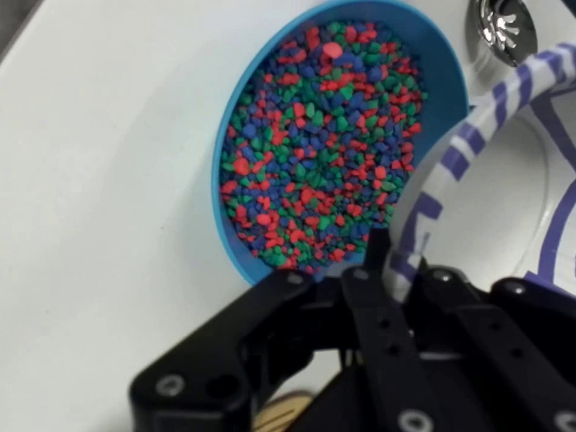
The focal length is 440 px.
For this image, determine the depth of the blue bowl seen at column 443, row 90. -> 11in
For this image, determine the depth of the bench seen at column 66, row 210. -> 9in
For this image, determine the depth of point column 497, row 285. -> 5in
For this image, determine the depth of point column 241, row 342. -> 4in
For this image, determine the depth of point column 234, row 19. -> 10in
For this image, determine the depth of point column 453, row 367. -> 4in
